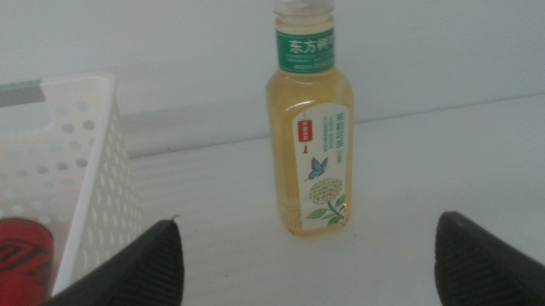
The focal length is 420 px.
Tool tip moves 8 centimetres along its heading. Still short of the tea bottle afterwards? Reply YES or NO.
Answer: YES
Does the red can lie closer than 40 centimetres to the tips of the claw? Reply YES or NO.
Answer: YES
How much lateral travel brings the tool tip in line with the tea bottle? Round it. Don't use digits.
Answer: right by one centimetre
